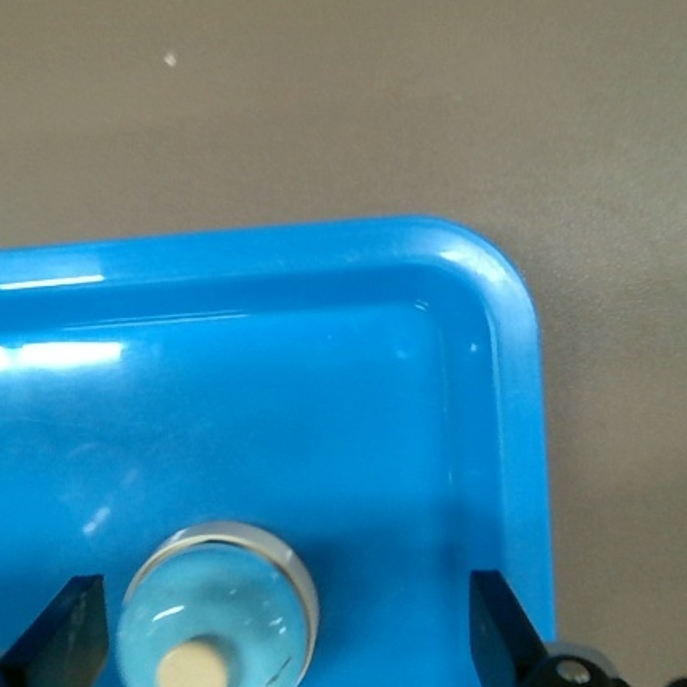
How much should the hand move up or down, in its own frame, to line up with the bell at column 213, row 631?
down: 2.2 centimeters
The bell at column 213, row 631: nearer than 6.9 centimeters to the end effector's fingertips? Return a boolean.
true
